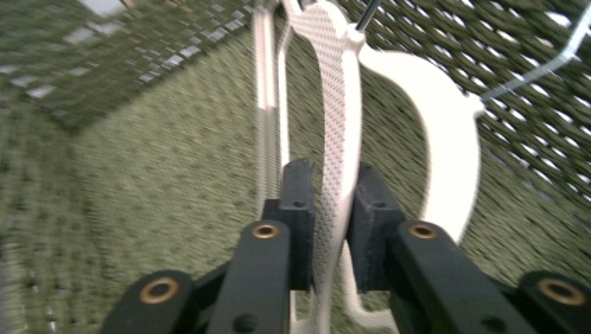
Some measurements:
Q: Of point (89, 202) and point (492, 28), which lies nearer to the camera?
A: point (492, 28)
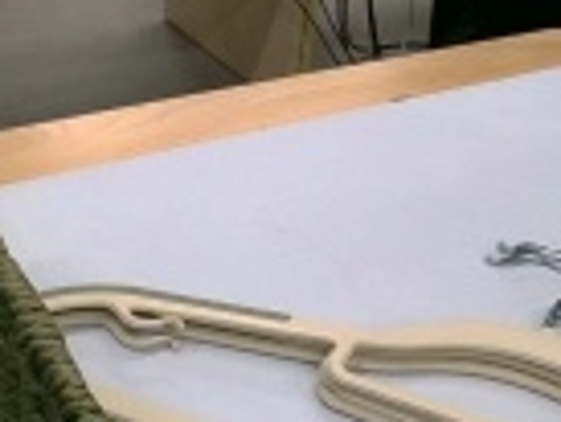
Q: Of point (538, 141) and point (63, 100), which lies nearer to the camera?
A: point (538, 141)
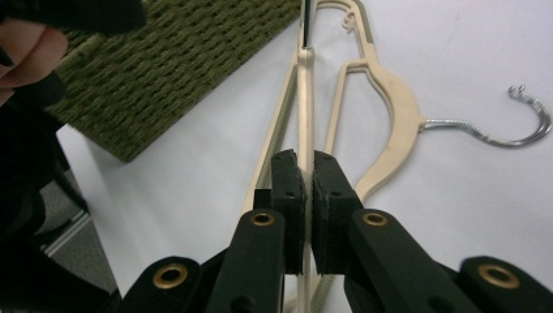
Q: Of point (226, 145) and point (63, 245), which lies nearer to the camera?
A: point (226, 145)
